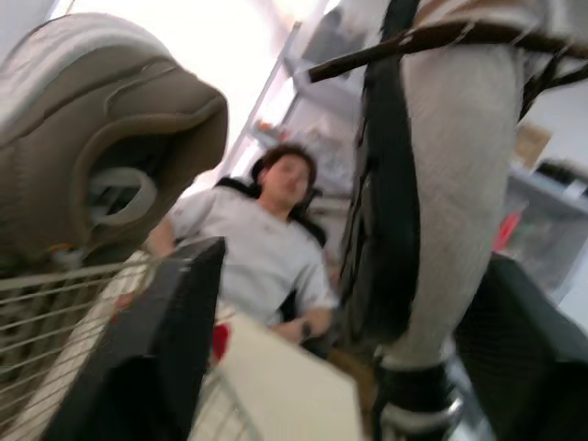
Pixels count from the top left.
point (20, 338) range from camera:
17.4 centimetres
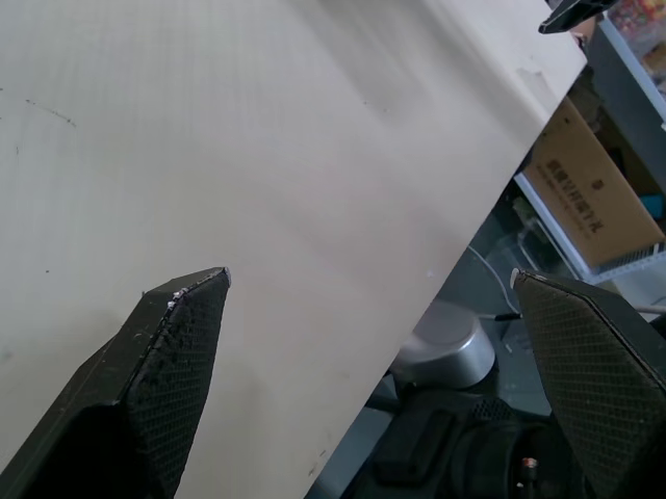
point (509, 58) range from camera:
40.5 centimetres
